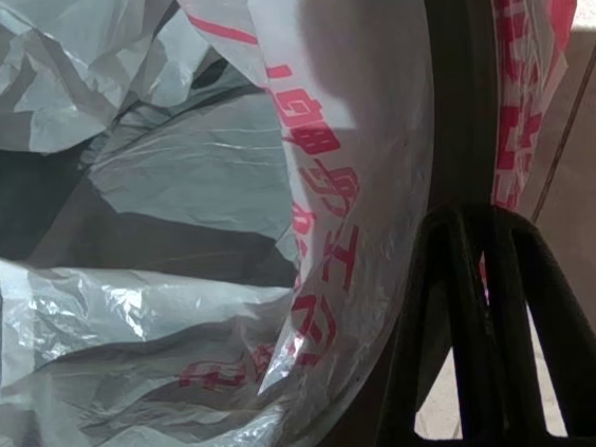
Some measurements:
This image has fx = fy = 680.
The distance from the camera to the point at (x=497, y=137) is 12.1 centimeters.
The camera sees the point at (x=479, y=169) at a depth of 12.2 centimeters.
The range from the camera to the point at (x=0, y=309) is 22.7 centimeters.
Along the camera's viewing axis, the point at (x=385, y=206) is 14.3 centimeters out.
